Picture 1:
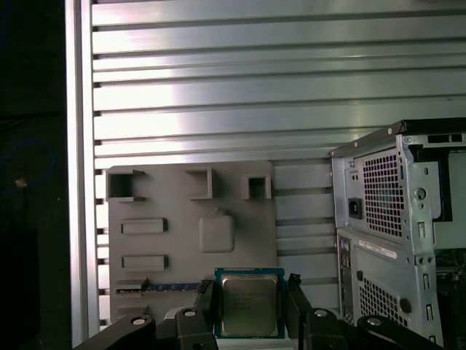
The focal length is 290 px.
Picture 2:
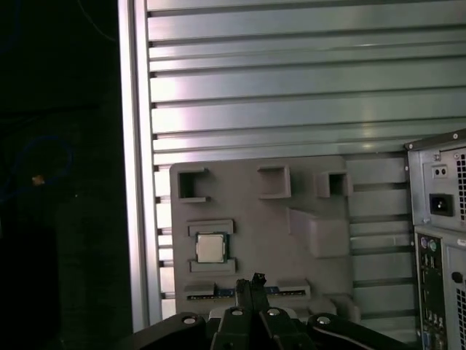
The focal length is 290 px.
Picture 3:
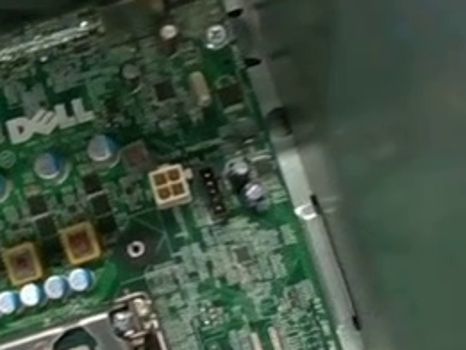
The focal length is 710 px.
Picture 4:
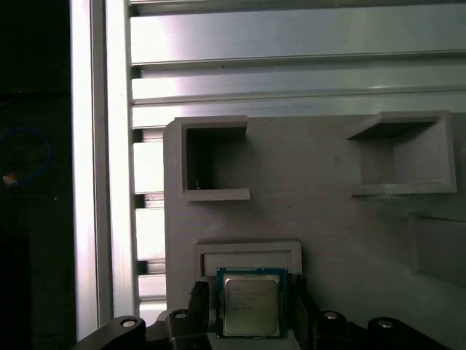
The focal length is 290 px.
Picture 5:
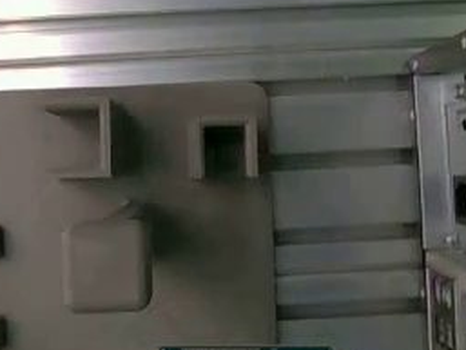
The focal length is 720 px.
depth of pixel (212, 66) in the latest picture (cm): 38.7
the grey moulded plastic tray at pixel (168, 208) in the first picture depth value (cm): 37.9
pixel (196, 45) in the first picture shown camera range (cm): 39.7
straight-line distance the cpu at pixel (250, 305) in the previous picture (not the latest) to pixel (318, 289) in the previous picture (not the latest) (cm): 4.3
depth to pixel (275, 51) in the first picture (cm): 39.6
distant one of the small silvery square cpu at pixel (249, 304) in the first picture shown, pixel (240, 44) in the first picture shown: pixel (240, 44) in the first picture shown
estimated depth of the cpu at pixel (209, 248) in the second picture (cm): 34.3
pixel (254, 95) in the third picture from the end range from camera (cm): 22.4
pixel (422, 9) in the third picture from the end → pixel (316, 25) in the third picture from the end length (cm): 5.9
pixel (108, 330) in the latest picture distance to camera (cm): 38.0
